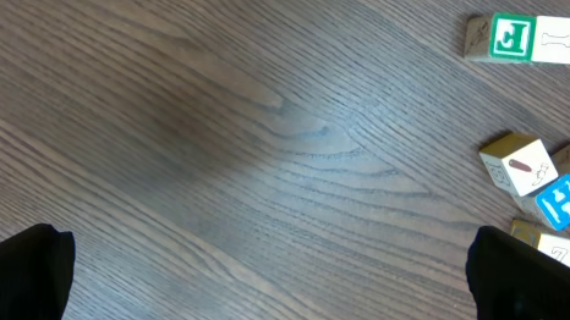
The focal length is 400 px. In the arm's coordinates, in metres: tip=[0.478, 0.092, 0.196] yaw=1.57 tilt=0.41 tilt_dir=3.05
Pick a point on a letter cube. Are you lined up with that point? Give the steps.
Letter cube: pixel (516, 160)
Spot straight below the gripper: (243, 142)
Offset right in the picture ≈ 0.186 m
Offset up in the picture ≈ -0.007 m
Picture right, in the arm's axes = (cos(yaw), sin(yaw)) = (cos(1.57), sin(1.57)) = (0.001, 1.000)
Picture up, in the arm's axes = (-sin(yaw), cos(yaw)) = (-1.000, 0.001)
Move = offset right × picture right + offset up × picture up = 0.186 × (0.001, 1.000) + (-0.007) × (-1.000, 0.001) = (0.007, 0.186) m
Target = tip + move = (0.478, 0.092) + (0.007, 0.186) = (0.485, 0.278) m
Length of the move = √(0.007² + 0.186²) = 0.186 m
Lined up (within 0.02 m)? 0.186 ≥ 0.02, so no
